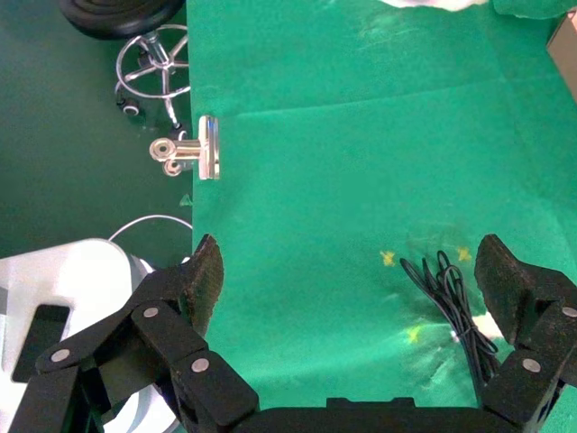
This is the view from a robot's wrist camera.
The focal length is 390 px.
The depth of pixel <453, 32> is forty-four centimetres.
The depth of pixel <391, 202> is thirty-seven centimetres.
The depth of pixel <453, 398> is thirty centimetres.
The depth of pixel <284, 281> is thirty-five centimetres.
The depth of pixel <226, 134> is forty-one centimetres.
